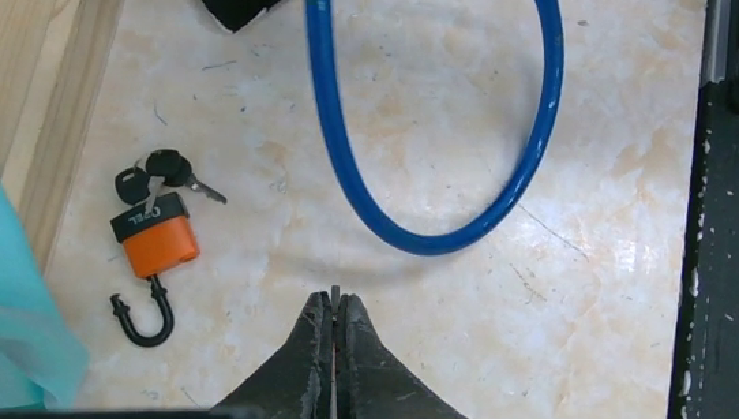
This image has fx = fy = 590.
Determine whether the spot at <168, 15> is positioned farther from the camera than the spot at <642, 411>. yes
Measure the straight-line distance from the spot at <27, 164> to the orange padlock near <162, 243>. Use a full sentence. distance from the spot at <27, 164> to the orange padlock near <162, 243> is roughly 0.090 meters
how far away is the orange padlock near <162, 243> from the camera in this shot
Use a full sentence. The camera sees the orange padlock near <162, 243> at a depth of 0.358 meters.
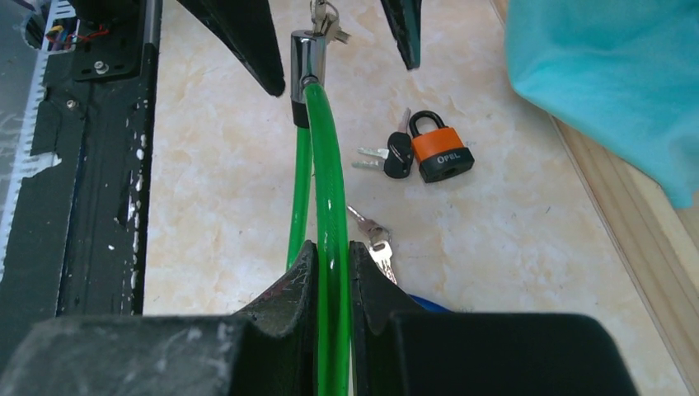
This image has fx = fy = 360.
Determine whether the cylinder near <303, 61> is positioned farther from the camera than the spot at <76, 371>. yes
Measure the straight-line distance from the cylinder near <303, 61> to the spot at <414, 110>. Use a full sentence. distance from the cylinder near <303, 61> to the spot at <414, 110> is roughly 0.178 meters
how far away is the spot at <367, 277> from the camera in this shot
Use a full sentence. The camera sees the spot at <367, 277> at a depth of 0.103 meters.
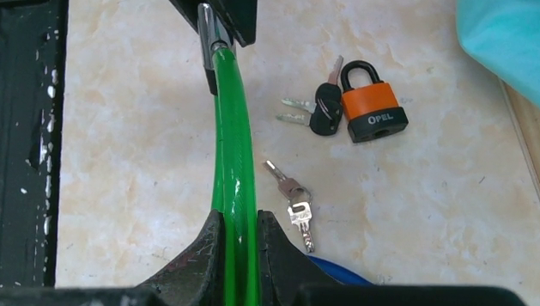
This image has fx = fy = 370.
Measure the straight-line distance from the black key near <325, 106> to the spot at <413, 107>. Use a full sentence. distance from the black key near <325, 106> to the spot at <413, 107> is roughly 0.080 meters
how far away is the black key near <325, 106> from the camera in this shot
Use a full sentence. The camera sees the black key near <325, 106> at a depth of 0.318 meters.
